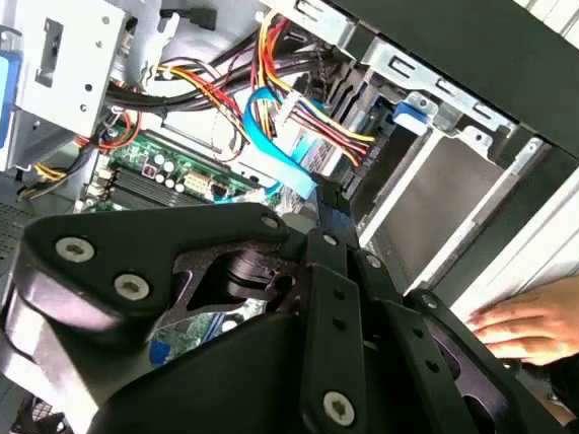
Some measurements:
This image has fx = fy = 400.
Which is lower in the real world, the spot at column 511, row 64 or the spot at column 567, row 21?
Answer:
spot at column 567, row 21
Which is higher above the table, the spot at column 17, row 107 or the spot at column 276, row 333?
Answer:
spot at column 276, row 333
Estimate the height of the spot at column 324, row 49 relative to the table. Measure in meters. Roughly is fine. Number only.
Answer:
0.06
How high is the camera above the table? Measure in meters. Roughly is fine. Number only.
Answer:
0.35
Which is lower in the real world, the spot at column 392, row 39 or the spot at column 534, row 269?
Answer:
spot at column 534, row 269
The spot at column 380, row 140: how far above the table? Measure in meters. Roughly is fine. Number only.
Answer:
0.16
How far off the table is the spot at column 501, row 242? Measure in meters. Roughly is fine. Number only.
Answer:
0.17
